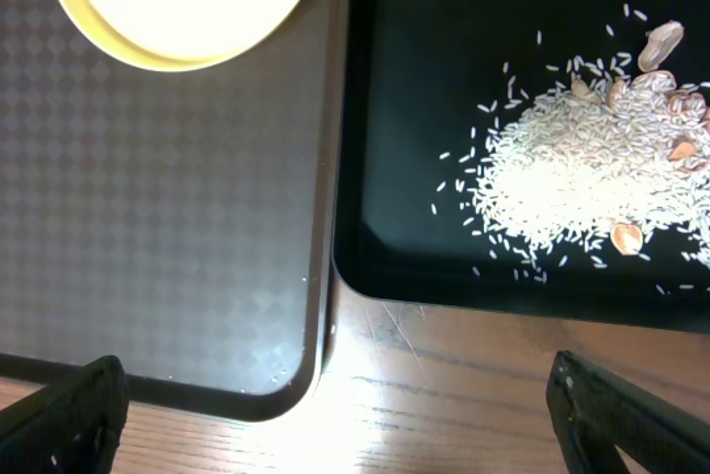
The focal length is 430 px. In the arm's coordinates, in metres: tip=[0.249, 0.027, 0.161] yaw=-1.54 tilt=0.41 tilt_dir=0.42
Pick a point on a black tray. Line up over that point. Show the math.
Black tray: at (439, 250)
Where the gripper would land: (374, 280)
Offset right in the picture ≈ 0.039 m
Offset up in the picture ≈ 0.017 m
Picture right, in the arm's axes = (cos(yaw), sin(yaw)) = (cos(-1.54), sin(-1.54)) = (0.031, -1.000)
Picture up, in the arm's axes = (-sin(yaw), cos(yaw)) = (1.000, 0.031)
Move = offset right · picture right + offset up · picture up = 0.039 · (0.031, -1.000) + 0.017 · (1.000, 0.031) = (0.018, -0.038) m
New position = tip + move = (0.249, 0.027) + (0.018, -0.038) = (0.267, -0.011) m
Length of the move = √(0.018² + (-0.038)²) = 0.042 m
Lined up before moving (within 0.02 m)? 0.042 ≥ 0.02, so no
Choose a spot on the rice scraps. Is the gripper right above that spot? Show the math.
Rice scraps: at (583, 171)
Where the gripper would land: (374, 280)
Offset right in the picture ≈ 0.115 m
Offset up in the picture ≈ 0.063 m
Picture right, in the arm's axes = (cos(yaw), sin(yaw)) = (cos(-1.54), sin(-1.54)) = (0.031, -1.000)
Picture up, in the arm's axes = (-sin(yaw), cos(yaw)) = (1.000, 0.031)
Move = offset right · picture right + offset up · picture up = 0.115 · (0.031, -1.000) + 0.063 · (1.000, 0.031) = (0.067, -0.113) m
New position = tip + move = (0.249, 0.027) + (0.067, -0.113) = (0.316, -0.086) m
Length of the move = √(0.067² + (-0.113)²) = 0.131 m
Lined up (within 0.02 m)? 0.131 ≥ 0.02, so no
